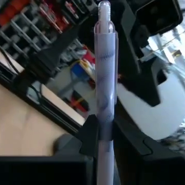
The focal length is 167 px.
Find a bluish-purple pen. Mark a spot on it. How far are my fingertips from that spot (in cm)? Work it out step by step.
Where the fingertips would meet: at (103, 121), depth ≈ 10.9 cm
Bluish-purple pen: at (105, 61), depth ≈ 8.9 cm
Forward = object depth - fingertip depth = 8.9 - 10.9 = -2.0 cm
Right of the fingertips ≈ -0.1 cm
Down from the fingertips ≈ -3.6 cm
Total distance = √(forward² + right² + down²) = √((-2.0)² + (-0.1)² + (-3.6)²) = 4.1 cm
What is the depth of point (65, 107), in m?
0.745
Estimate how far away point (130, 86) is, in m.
0.215
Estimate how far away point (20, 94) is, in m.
0.521
